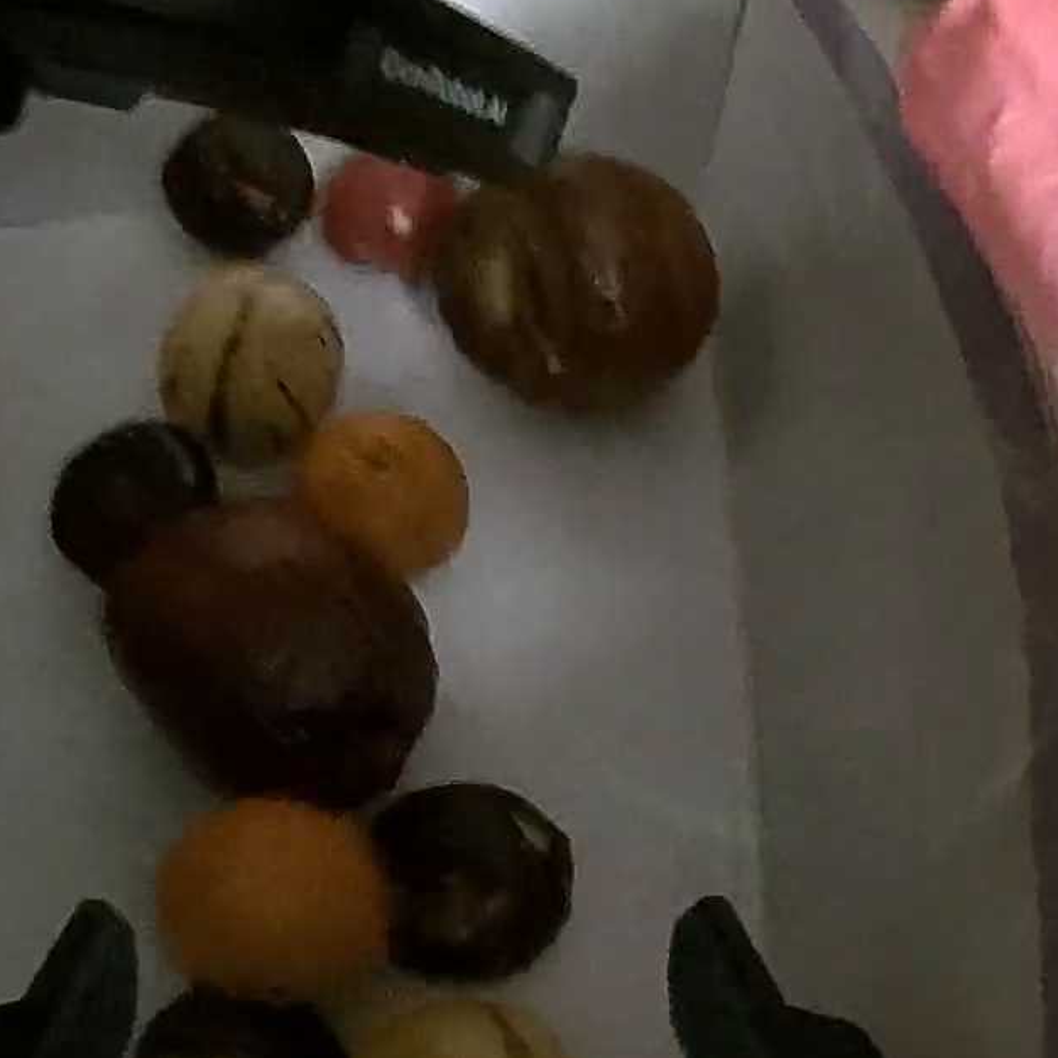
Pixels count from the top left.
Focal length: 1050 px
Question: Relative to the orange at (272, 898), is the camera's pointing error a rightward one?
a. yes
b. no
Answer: a. yes

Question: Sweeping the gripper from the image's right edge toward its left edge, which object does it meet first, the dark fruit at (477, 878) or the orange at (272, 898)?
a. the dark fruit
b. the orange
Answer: a. the dark fruit

